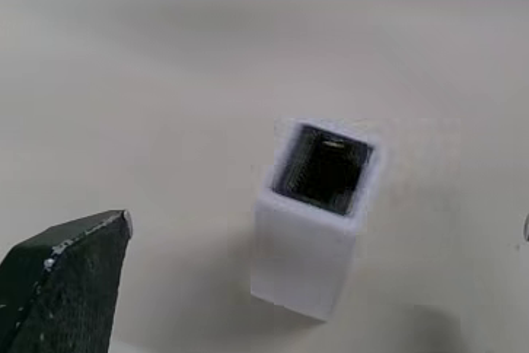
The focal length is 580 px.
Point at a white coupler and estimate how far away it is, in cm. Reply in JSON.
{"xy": [314, 219], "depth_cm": 8.7}
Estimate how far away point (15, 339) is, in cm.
6.1
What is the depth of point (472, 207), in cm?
12.6
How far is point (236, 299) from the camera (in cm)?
11.3
